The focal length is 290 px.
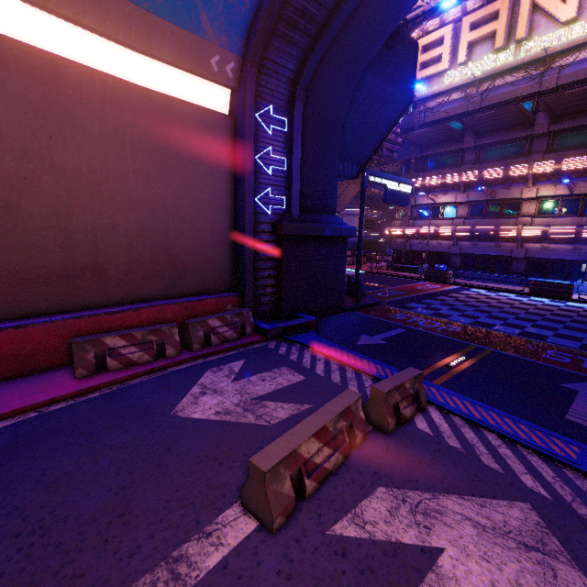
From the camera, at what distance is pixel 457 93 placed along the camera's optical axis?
26.2 meters

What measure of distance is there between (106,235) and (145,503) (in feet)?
23.4

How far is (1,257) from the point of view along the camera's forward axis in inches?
271

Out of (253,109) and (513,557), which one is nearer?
(513,557)

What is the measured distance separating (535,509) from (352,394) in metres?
2.88

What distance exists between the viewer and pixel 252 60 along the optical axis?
31.1 ft

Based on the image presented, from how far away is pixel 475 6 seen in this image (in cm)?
2423

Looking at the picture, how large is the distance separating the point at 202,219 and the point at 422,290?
56.1 ft

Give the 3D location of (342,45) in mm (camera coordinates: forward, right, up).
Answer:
(10703, 1789, 9047)

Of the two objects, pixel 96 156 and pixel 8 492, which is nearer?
pixel 8 492

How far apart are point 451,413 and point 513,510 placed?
228cm

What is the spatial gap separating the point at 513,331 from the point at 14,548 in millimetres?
15300

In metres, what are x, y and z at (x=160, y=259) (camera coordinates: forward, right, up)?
(9.57, -4.35, 1.12)

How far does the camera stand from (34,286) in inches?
291

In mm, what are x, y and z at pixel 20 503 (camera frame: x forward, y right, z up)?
(3951, -3673, -2834)

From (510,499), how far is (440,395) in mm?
2704

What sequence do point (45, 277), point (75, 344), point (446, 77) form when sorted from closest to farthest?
point (75, 344), point (45, 277), point (446, 77)

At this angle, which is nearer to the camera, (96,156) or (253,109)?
(96,156)

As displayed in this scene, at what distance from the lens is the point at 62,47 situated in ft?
24.1

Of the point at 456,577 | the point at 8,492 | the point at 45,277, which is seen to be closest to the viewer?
the point at 456,577

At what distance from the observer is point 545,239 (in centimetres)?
2272

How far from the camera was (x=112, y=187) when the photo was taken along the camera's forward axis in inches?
327

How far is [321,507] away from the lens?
4.04 m
